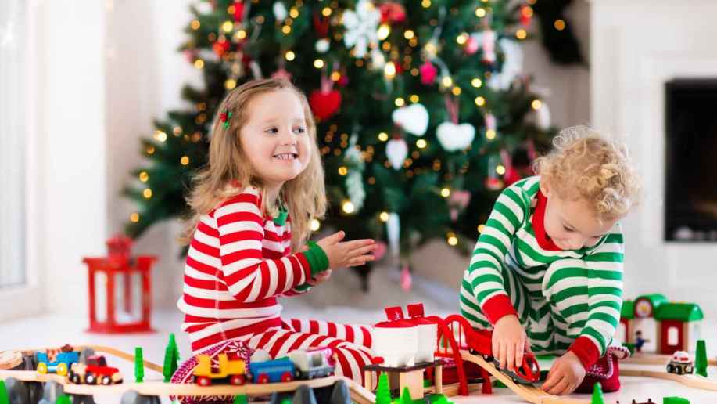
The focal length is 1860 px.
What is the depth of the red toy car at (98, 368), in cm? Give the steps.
Endpoints: (67, 376), (122, 376)
Actual size ≈ 8.3 cm
Size in pixels = 122 - 67 = 55 px
Depth = focal length · actual size / size in pixels = 1860 · 8.3 / 55 = 280.7 cm
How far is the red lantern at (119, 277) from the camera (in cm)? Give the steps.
Endpoints: (119, 235), (119, 334)
Actual size ≈ 23.5 cm
Size in pixels = 334 - 235 = 99 px
Depth = focal length · actual size / size in pixels = 1860 · 23.5 / 99 = 441.5 cm
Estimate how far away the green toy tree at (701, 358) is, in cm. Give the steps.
Endpoints: (701, 339), (701, 376)
Actual size ≈ 6.6 cm
Size in pixels = 376 - 339 = 37 px
Depth = focal length · actual size / size in pixels = 1860 · 6.6 / 37 = 331.8 cm
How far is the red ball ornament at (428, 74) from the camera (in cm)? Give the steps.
Endpoints: (428, 61), (428, 84)
Actual size ≈ 5.7 cm
Size in pixels = 84 - 61 = 23 px
Depth = focal length · actual size / size in pixels = 1860 · 5.7 / 23 = 461.0 cm
